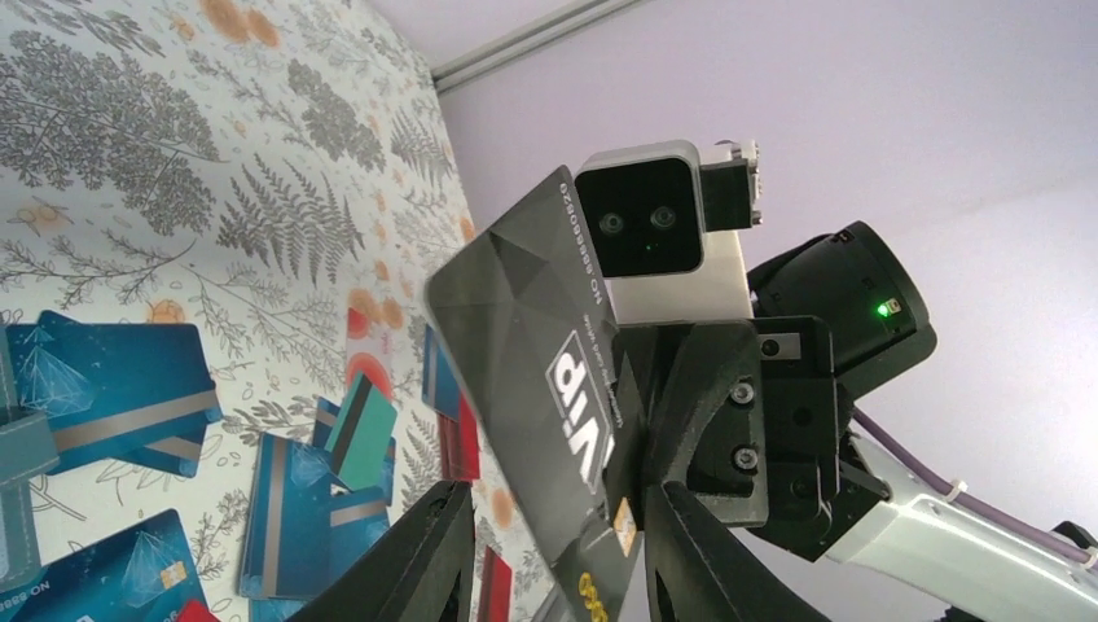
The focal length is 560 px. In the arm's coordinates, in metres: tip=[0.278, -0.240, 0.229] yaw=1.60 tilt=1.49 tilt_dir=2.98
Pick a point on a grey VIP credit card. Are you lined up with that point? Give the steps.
Grey VIP credit card: at (519, 311)
Spot straight below the gripper: (559, 512)
Error right in the image ~ -0.031 m
Error up in the image ~ 0.017 m
Image right, in the arm's axes = (cos(yaw), sin(yaw)) = (cos(1.60), sin(1.60)) = (-0.029, 1.000)
Image up, in the arm's axes = (-sin(yaw), cos(yaw)) = (-1.000, -0.029)
Move = error right * image right + error up * image up = -0.031 * (-0.029, 1.000) + 0.017 * (-1.000, -0.029) = (-0.016, -0.031) m
Target = tip + move = (0.278, -0.240) + (-0.016, -0.031) = (0.262, -0.271) m
Distance to move = sqrt((-0.016)**2 + (-0.031)**2) = 0.035 m
Lined up (within 0.02 m)? 0.035 >= 0.02, so no
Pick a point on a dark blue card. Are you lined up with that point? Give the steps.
Dark blue card: at (115, 376)
Spot straight below the gripper: (559, 512)
Error right in the image ~ -0.003 m
Error up in the image ~ 0.127 m
Image right, in the arm's axes = (cos(yaw), sin(yaw)) = (cos(1.60), sin(1.60)) = (-0.029, 1.000)
Image up, in the arm's axes = (-sin(yaw), cos(yaw)) = (-1.000, -0.029)
Move = error right * image right + error up * image up = -0.003 * (-0.029, 1.000) + 0.127 * (-1.000, -0.029) = (-0.127, -0.007) m
Target = tip + move = (0.278, -0.240) + (-0.127, -0.007) = (0.151, -0.247) m
Distance to move = sqrt((-0.127)**2 + (-0.007)**2) = 0.127 m
Lined up (within 0.02 m)? 0.127 >= 0.02, so no
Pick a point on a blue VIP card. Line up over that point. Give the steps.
Blue VIP card: at (284, 564)
Spot straight below the gripper: (559, 512)
Error right in the image ~ 0.127 m (as if seen from straight overhead; perspective puts the point's pixel left of the landing spot)
Error up in the image ~ 0.105 m (as if seen from straight overhead; perspective puts the point's pixel below the landing spot)
Image right, in the arm's axes = (cos(yaw), sin(yaw)) = (cos(1.60), sin(1.60)) = (-0.029, 1.000)
Image up, in the arm's axes = (-sin(yaw), cos(yaw)) = (-1.000, -0.029)
Move = error right * image right + error up * image up = 0.127 * (-0.029, 1.000) + 0.105 * (-1.000, -0.029) = (-0.109, 0.124) m
Target = tip + move = (0.278, -0.240) + (-0.109, 0.124) = (0.169, -0.116) m
Distance to move = sqrt((-0.109)**2 + 0.124**2) = 0.165 m
Already lined up (within 0.02 m)? 0.165 >= 0.02, so no
